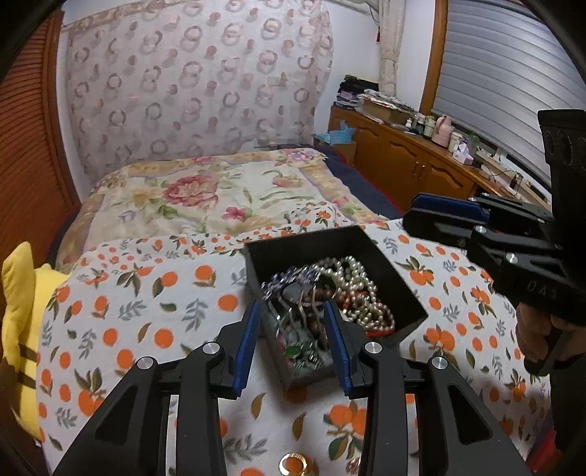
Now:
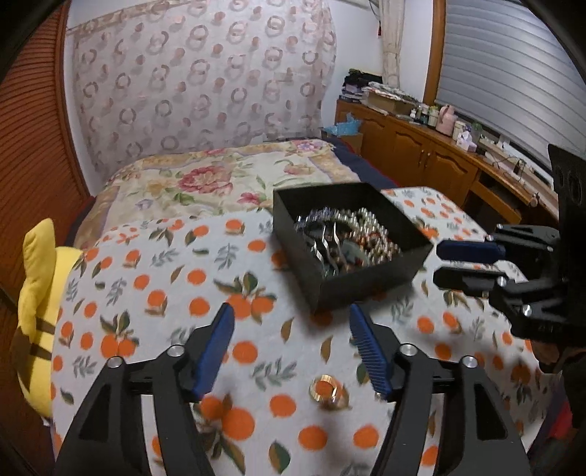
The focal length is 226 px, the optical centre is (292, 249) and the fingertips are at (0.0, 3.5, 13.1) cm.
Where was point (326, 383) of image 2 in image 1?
[296, 460]
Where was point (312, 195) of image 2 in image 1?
[292, 244]
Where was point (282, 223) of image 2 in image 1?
[253, 283]
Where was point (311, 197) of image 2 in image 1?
[291, 246]
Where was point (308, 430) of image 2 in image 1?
out of view
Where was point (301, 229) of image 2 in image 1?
[276, 290]
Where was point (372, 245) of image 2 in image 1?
[358, 305]
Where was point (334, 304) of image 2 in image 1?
[309, 379]
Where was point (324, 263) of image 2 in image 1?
[301, 329]
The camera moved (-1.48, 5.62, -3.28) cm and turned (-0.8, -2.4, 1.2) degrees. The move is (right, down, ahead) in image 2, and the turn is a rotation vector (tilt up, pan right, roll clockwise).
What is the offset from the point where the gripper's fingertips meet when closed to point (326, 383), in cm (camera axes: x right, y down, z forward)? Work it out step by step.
Match in image 1: (296, 460)
Lens distortion: too large to triangulate
Depth: about 15.2 cm
Right of the camera: about 2.6 cm
Down from the camera: about 10.4 cm
From the fingertips = (right, down, depth) - fingertips = (2.6, 10.4, 15.2) - (0.0, 3.5, 13.1) = (2.6, 6.9, 2.1) cm
If I closed now, would that point be between the fingertips? no
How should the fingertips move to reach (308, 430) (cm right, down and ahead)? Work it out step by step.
Match in image 1: out of view, so can't triangulate
Depth: about 12.4 cm
Right of the camera: about 1.2 cm
Down from the camera: about 13.1 cm
From the fingertips = (right, down, depth) - fingertips = (1.2, 13.1, 12.4) - (0.0, 3.5, 13.1) = (1.2, 9.6, -0.7) cm
If I closed now, would that point be between the fingertips? no
